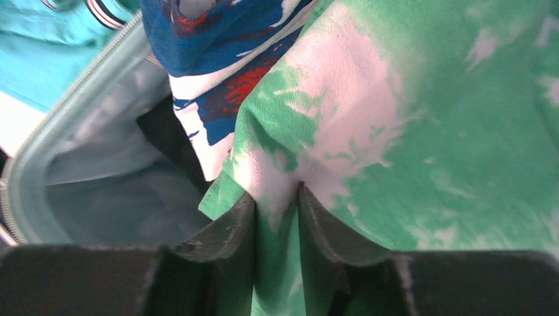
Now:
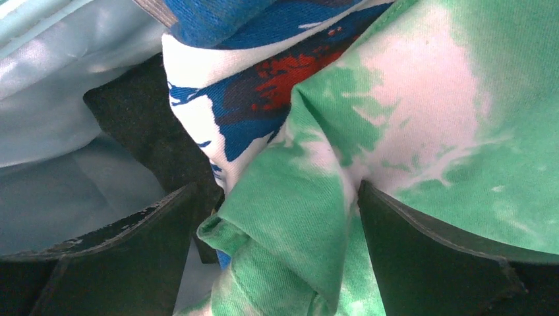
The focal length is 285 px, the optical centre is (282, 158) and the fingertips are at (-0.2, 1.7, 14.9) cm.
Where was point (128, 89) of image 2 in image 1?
[159, 111]
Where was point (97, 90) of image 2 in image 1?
[144, 115]
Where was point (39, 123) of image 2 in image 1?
[117, 149]
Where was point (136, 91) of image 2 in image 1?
[164, 112]
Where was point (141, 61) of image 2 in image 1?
[166, 96]
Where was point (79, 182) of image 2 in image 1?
[146, 191]
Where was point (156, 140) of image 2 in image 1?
[182, 146]
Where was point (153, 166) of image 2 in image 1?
[183, 166]
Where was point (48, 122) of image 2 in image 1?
[124, 149]
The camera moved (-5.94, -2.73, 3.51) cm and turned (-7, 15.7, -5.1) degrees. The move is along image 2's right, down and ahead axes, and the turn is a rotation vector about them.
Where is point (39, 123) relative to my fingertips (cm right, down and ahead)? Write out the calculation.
Same point in image 1: (117, 149)
Lens distortion: small
Without the rotation = (117, 149) rotated by (7, -15.7, 5.1) degrees = (-11, 84)
Disparity in x = -11 - 39 = -50 px
Pixels from centre = -11 - 282 = -293 px
Depth = (focal length * move right - pixels from centre * move ahead) / disparity = (285 * (-5.94) - (-293) * 3.51) / (-50) = (-1692.9 - (-1028.43)) / (-50) = -664.47 / (-50) = 13.3 cm
Right of the camera = (x - centre x) * depth / focal length = (39 - 282) * 13.3 / 285 = -11.3 cm
Down from the camera = (y - centre y) * depth / focal length = (123 - 158) * 13.3 / 285 = -1.6 cm
From the fingertips = (right, down, depth) - fingertips = (-11.3, -1.6, 13.3) - (-0.2, 1.7, 14.9) = (-11.1, -3.3, -1.6) cm
Would the fingertips close on that exact spot? no
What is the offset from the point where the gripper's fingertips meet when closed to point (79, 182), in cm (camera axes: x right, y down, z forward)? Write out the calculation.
Same point in image 1: (146, 191)
Lens distortion: small
Without the rotation = (146, 191) rotated by (7, -15.7, 5.1) degrees = (32, 140)
Disparity in x = 32 - 79 = -47 px
Pixels from centre = 32 - 282 = -250 px
Depth = (focal length * move right - pixels from centre * move ahead) / disparity = (285 * (-5.94) - (-250) * 3.51) / (-47) = (-1692.9 - (-877.5)) / (-47) = -815.4 / (-47) = 17.3 cm
Right of the camera ≈ -12.5 cm
Down from the camera ≈ 1.5 cm
From the fingertips = (right, down, depth) - fingertips = (-12.5, 1.5, 17.3) - (-0.2, 1.7, 14.9) = (-12.3, -0.2, 2.4) cm
Would the fingertips close on that exact spot? no
